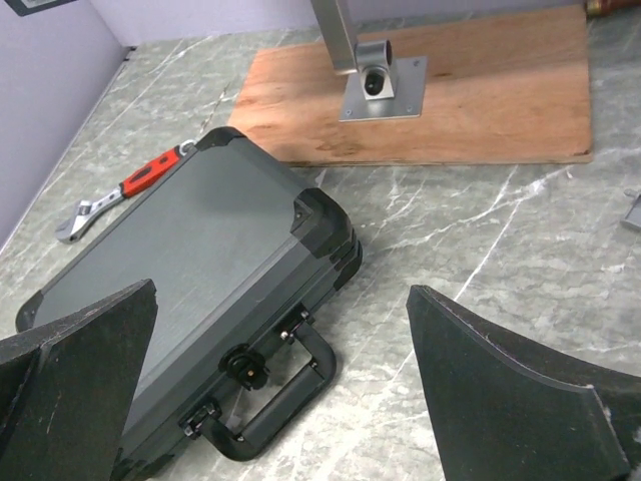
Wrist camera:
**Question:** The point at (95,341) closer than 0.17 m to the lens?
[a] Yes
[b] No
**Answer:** a

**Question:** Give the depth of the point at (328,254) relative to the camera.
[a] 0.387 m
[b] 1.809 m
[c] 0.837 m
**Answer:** a

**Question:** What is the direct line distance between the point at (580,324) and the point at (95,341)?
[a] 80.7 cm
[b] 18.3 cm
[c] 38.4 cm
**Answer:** c

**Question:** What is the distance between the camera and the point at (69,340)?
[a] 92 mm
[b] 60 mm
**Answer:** a

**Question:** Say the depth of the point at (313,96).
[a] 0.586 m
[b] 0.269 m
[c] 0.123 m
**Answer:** a

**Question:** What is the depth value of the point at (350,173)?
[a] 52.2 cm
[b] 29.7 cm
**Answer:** a

